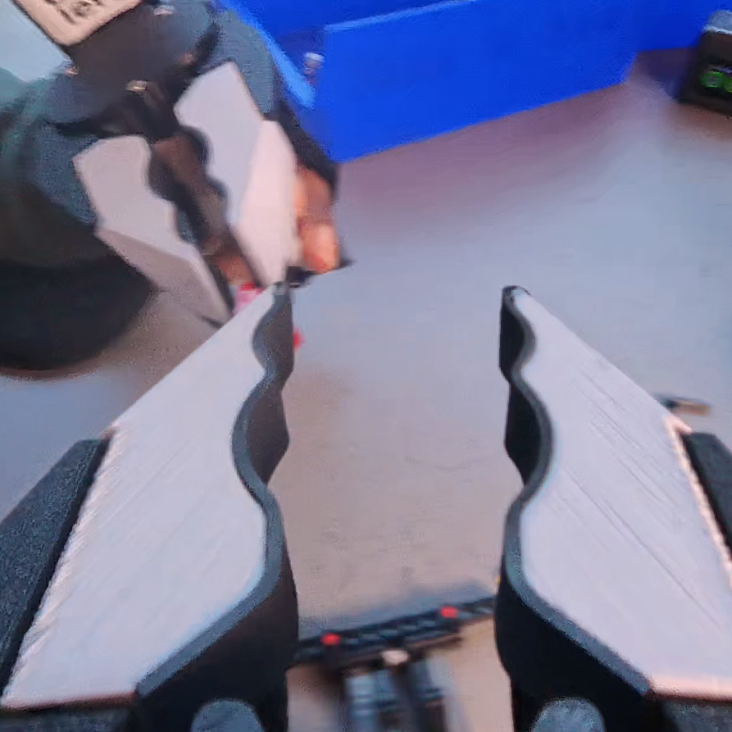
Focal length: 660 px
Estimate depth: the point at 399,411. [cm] 34.3 cm
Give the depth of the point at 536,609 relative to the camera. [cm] 6.9 cm
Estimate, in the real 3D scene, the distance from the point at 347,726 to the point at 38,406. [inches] 8.6 in
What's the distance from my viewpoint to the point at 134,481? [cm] 8.7 cm
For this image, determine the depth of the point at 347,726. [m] 0.256 m
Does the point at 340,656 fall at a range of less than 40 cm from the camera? Yep
